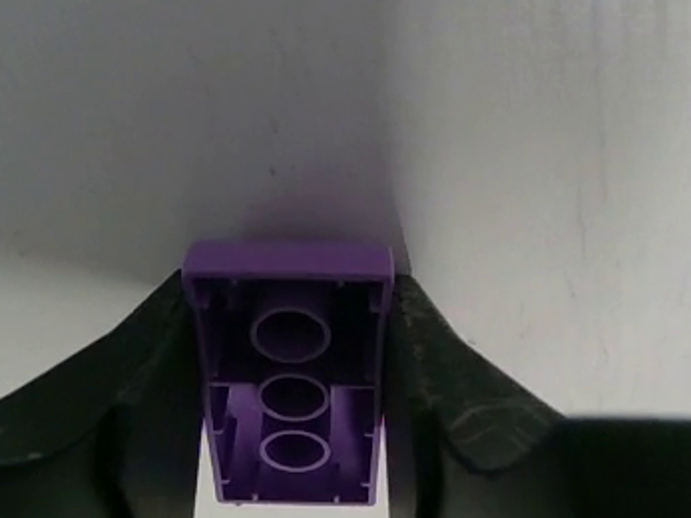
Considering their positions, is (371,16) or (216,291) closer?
(371,16)

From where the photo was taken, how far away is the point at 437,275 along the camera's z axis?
148mm

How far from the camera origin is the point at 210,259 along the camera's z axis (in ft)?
0.416

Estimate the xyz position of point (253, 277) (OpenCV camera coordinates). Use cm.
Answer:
(-1.5, 0.3, 12.8)

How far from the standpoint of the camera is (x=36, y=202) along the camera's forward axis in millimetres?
136

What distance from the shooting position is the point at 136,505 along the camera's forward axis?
8.9cm

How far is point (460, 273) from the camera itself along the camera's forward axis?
0.485 feet

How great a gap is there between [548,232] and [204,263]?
0.060m

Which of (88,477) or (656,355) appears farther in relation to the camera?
(656,355)

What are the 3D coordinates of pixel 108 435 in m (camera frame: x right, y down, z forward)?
(-0.024, 0.018, 0.079)

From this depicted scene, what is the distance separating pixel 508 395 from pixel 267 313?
49 mm

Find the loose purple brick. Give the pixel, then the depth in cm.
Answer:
(289,375), 13.8 cm

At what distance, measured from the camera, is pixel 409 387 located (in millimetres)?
95

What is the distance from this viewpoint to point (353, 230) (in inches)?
5.50

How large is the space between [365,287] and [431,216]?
17 millimetres

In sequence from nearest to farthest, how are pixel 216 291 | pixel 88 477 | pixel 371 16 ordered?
pixel 88 477, pixel 371 16, pixel 216 291

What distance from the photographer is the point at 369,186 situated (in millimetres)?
132

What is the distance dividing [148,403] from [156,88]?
0.165 feet
